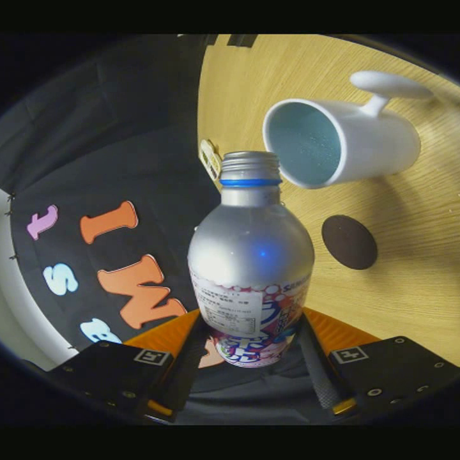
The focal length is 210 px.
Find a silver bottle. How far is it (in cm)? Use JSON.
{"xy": [252, 246], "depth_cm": 8.4}
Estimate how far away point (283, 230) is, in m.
0.090
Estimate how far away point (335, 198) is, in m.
0.199
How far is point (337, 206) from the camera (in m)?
0.203
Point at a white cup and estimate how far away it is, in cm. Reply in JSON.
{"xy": [351, 145], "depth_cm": 7.8}
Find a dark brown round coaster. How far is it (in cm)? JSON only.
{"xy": [349, 240], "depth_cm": 21.1}
